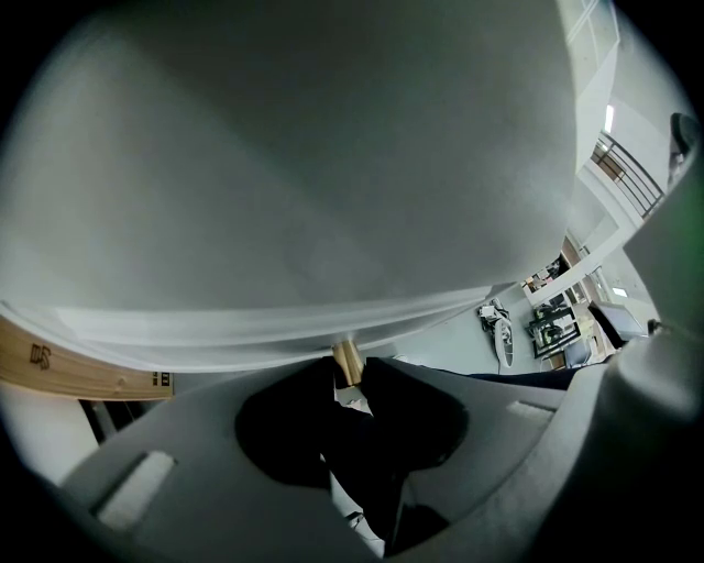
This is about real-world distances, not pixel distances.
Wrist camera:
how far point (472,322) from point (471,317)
0.053 meters
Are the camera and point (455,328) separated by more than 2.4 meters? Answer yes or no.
no
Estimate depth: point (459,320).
1.136 meters
